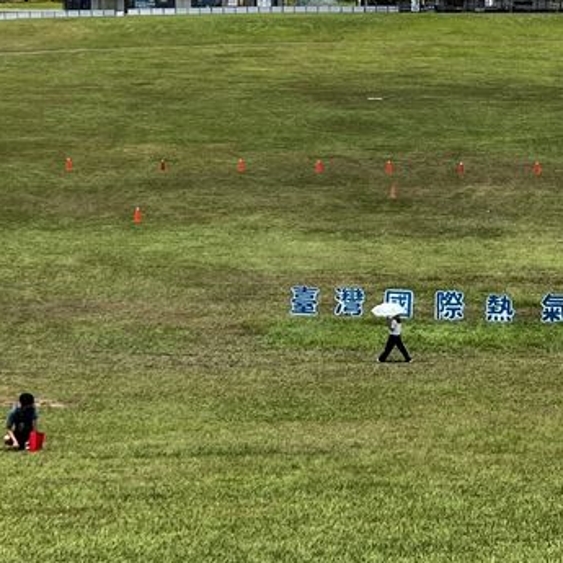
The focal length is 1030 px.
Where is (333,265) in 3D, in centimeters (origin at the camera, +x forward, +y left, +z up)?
(3813, -194, 61)

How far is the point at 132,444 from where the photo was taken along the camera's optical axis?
2019cm

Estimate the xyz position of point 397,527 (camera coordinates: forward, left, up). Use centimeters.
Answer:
(1375, -155, -328)

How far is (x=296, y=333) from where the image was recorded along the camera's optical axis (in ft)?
103

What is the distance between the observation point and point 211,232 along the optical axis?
42849mm

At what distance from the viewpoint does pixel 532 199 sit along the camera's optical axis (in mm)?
46192

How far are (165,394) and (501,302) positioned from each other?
12037 millimetres

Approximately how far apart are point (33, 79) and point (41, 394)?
5768 centimetres

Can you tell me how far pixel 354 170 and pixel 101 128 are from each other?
18143 millimetres

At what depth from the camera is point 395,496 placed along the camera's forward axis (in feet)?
50.9

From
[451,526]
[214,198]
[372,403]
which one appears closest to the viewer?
[451,526]

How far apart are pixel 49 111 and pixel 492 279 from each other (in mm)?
40049

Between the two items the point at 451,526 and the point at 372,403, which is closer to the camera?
the point at 451,526

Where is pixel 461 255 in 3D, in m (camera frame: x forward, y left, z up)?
(39.01, -6.85, 1.00)

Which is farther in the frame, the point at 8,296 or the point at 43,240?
the point at 43,240

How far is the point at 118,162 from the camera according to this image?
179ft

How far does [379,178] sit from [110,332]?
877 inches

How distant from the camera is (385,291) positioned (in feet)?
113

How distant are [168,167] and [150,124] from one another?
10455 millimetres

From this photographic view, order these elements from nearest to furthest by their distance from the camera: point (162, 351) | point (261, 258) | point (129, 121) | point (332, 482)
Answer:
point (332, 482) → point (162, 351) → point (261, 258) → point (129, 121)

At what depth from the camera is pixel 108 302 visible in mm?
34797

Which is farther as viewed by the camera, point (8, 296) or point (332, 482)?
point (8, 296)

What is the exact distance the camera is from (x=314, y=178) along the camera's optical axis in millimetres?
51122
